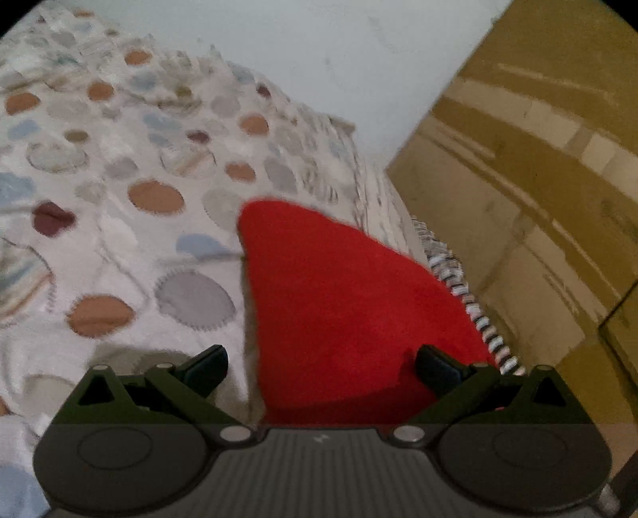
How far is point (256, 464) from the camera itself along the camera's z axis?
0.158 ft

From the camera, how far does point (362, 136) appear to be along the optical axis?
1449 mm

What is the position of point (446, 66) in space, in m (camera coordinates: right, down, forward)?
(0.679, -1.156, 1.216)

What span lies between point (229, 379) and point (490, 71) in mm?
1630

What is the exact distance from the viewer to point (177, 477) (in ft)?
0.13

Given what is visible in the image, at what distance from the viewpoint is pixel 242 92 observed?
0.51 m

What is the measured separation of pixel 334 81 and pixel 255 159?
1.14 meters

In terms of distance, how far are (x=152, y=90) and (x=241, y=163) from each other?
0.826ft

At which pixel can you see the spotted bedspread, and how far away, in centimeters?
(120,191), 23.4 centimeters

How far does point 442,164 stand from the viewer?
3.964ft

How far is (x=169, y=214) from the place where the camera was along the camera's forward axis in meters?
0.25

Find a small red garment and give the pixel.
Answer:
(343, 303)

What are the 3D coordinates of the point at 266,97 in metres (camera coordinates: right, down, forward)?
(-0.125, -0.406, 0.571)

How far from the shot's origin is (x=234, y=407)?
0.575 feet

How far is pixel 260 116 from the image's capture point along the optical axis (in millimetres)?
507

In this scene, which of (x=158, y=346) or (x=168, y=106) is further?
(x=168, y=106)

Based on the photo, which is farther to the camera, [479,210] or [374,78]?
[374,78]

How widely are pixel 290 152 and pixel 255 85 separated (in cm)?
22.3

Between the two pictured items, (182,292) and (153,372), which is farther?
(182,292)
